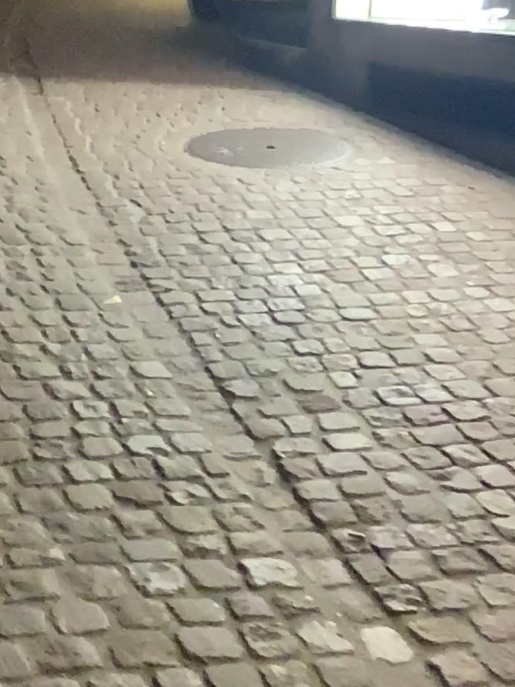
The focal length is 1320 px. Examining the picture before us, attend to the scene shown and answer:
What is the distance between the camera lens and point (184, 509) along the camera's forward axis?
2650 millimetres

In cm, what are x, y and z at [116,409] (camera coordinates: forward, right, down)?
(303, -32, 15)

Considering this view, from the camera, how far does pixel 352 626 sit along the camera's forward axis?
2325 mm

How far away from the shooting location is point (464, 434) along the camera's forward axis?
3084mm

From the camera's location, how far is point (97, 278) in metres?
3.84

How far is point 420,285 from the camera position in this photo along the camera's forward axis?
3.98 metres

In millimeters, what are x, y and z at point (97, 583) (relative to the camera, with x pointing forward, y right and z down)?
(2345, -284, 426)

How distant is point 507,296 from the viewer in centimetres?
392

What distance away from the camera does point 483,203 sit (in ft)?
15.8

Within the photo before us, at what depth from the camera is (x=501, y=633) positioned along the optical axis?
2.35 m

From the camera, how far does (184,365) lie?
130 inches
